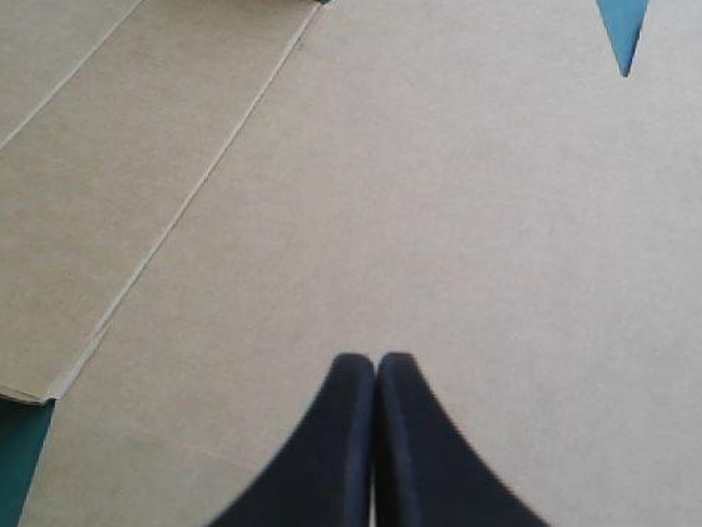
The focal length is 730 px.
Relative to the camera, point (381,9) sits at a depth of 44.2 centimetres.
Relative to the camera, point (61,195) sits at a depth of 33.7 centimetres.
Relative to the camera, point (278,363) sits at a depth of 29.2 centimetres.
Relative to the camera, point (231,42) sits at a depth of 41.3 centimetres.
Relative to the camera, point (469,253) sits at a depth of 33.0 centimetres.
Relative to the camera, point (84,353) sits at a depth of 29.0 centimetres.
